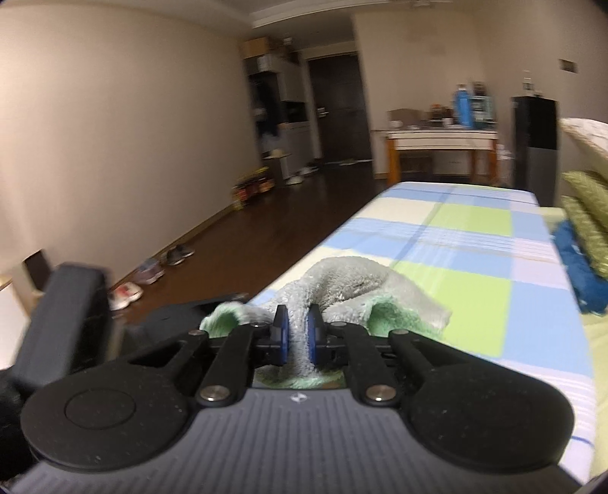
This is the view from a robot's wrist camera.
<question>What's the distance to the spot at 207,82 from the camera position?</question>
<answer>Approximately 273.7 centimeters.</answer>
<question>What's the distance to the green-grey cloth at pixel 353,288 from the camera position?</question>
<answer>Approximately 15.3 centimeters.</answer>
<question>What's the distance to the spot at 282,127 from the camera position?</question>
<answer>Approximately 403.1 centimeters.</answer>
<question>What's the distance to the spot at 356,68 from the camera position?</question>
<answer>Approximately 422.0 centimeters.</answer>
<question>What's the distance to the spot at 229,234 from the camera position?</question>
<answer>Approximately 258.3 centimeters.</answer>
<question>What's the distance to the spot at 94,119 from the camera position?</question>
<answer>Approximately 156.9 centimeters.</answer>
